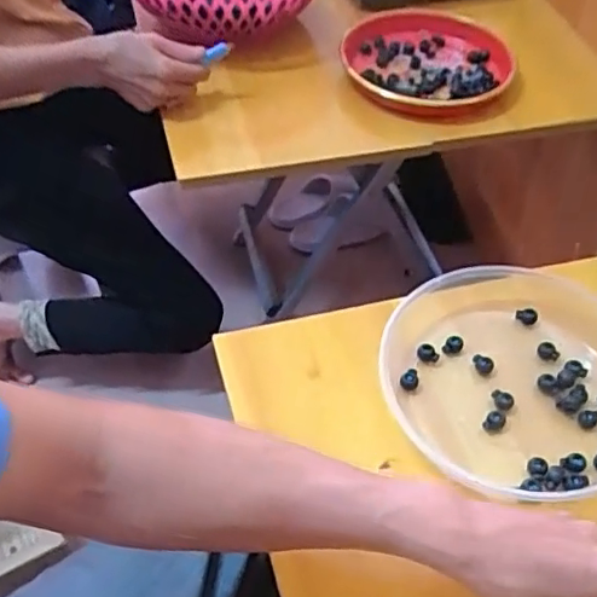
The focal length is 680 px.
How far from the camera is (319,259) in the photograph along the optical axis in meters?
1.49

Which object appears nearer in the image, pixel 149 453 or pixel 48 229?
pixel 149 453

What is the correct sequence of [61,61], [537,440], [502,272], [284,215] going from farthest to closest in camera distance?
1. [284,215]
2. [61,61]
3. [502,272]
4. [537,440]

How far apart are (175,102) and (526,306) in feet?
1.61

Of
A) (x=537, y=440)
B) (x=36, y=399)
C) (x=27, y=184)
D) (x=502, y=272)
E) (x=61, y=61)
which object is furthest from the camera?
(x=27, y=184)

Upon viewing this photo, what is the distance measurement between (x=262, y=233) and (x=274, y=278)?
9.8 centimetres

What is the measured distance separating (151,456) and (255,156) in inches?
26.38

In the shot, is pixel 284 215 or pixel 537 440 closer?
pixel 537 440

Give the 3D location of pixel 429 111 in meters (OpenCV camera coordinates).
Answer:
(0.161, -0.222, 0.854)

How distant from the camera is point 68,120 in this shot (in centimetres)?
88.5

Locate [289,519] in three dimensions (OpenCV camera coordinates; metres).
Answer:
(-0.005, 0.130, 0.383)

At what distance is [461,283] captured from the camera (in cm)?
64.4

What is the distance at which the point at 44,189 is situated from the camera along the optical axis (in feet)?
3.18

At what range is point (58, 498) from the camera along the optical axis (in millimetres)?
362

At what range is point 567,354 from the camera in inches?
22.93

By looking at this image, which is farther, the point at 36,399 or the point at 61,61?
the point at 61,61

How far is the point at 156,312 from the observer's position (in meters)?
1.10

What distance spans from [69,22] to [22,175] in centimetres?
22.5

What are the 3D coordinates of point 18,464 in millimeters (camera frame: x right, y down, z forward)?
(-144, 86, 347)

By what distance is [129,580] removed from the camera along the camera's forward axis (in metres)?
0.58

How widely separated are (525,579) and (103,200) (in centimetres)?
79.4

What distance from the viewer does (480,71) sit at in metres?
0.92

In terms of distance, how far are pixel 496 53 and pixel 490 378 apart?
532mm
